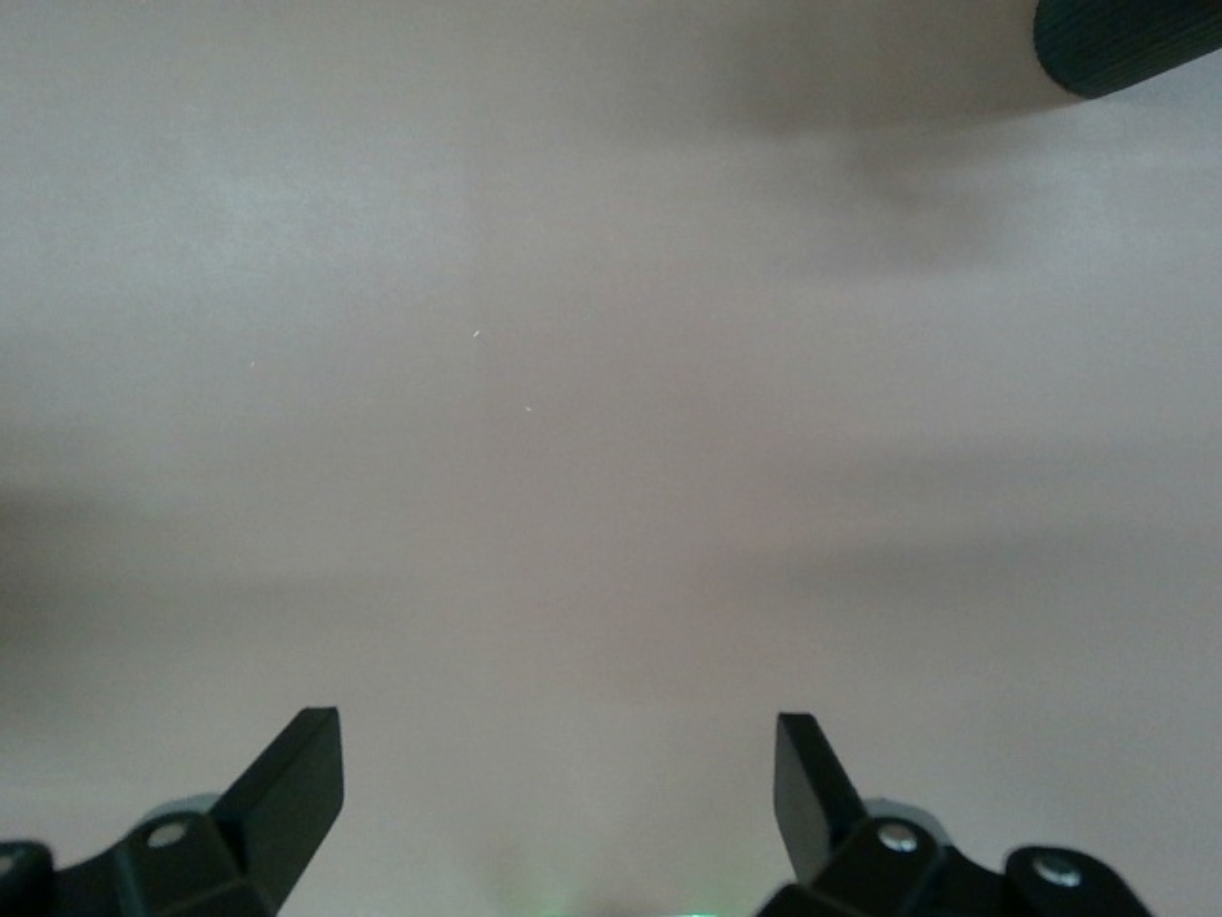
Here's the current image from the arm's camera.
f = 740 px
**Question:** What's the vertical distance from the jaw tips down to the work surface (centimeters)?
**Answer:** 41.4 centimeters

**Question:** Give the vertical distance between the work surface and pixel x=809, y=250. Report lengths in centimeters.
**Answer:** 0.0 centimeters

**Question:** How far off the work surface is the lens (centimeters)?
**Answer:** 56.2 centimeters

